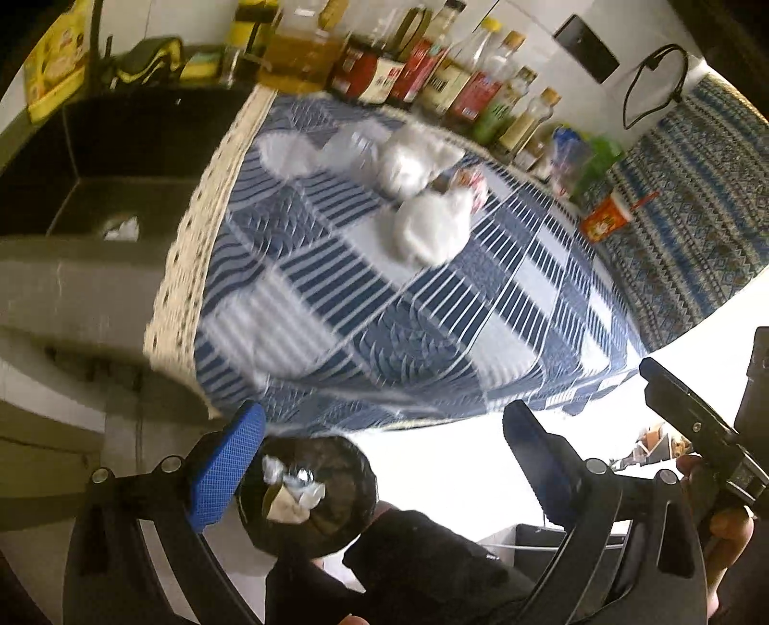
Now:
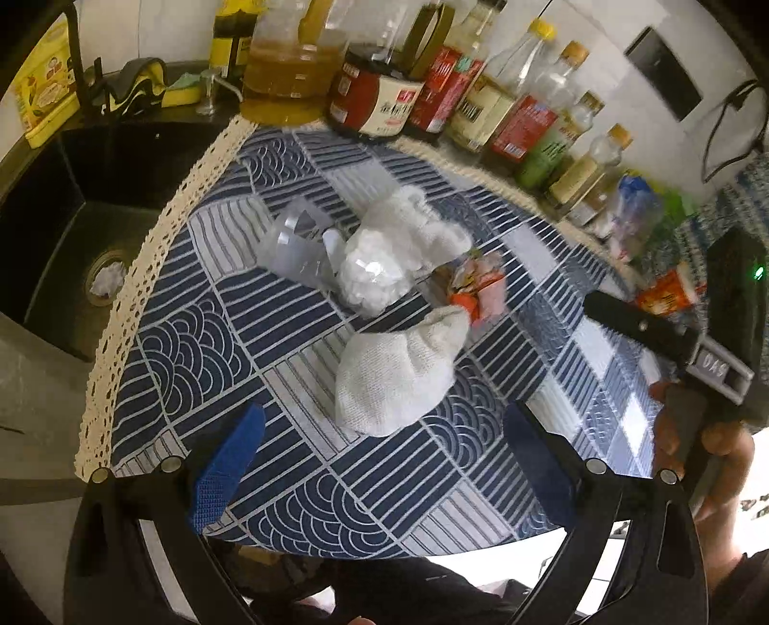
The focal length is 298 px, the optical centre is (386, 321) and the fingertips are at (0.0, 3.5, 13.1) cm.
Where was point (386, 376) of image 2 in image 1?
[435, 216]
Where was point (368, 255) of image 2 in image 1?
[405, 156]
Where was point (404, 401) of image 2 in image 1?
[449, 234]
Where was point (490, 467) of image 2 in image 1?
[508, 303]
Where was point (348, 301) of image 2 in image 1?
[389, 190]
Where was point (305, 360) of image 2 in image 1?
[368, 224]
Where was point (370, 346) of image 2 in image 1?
[421, 200]
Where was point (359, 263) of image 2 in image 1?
[400, 159]
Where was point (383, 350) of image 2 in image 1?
[429, 203]
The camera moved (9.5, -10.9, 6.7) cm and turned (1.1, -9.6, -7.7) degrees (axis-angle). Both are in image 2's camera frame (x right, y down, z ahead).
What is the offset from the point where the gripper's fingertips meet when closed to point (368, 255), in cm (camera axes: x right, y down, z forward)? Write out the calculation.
In image 1: (405, 156)
Lens distortion: noticeable, but triangulation still works here
Corrected for the turn = (405, 156) rotated by (-1.1, 9.6, 7.7) degrees = (478, 166)
Disparity in x = 478 - 368 = 110 px
Pixels from centre = 478 - 386 = 92 px
Depth = (focal length * move right - pixels from centre * move ahead) / disparity = (298 * 9.5 - 92 * 6.7) / 110 = (2831 - 616.4) / 110 = 2214.6 / 110 = 20.1 cm
Right of the camera = (x - centre x) * depth / focal length = (368 - 386) * 20.1 / 298 = -1.2 cm
Down from the camera = (y - centre y) * depth / focal length = (255 - 321) * 20.1 / 298 = -4.5 cm
From the fingertips = (right, down, depth) - fingertips = (-1.2, -4.5, 20.1) - (0.0, 3.5, 13.1) = (-1.2, -8.0, 7.0) cm
Would closing now pinch that exact spot? no
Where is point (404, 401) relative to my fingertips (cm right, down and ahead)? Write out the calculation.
In image 1: (449, 234)
Lens distortion: small
Corrected for the turn = (449, 234) rotated by (-1.1, 9.6, 7.7) degrees = (515, 249)
Disparity in y = 249 - 401 = -152 px
Pixels from centre = 249 - 321 = -72 px
Depth = (focal length * move down - pixels from centre * move ahead) / disparity = (298 * (-10.9) - (-72) * 6.7) / (-152) = (-3248.2 - (-482.4)) / (-152) = -2765.8 / (-152) = 18.2 cm
Right of the camera: about 1.2 cm
Down from the camera: about 5.1 cm
From the fingertips = (right, down, depth) - fingertips = (1.2, 5.1, 18.2) - (0.0, 3.5, 13.1) = (1.2, 1.6, 5.1) cm
Would closing now pinch that exact spot? no
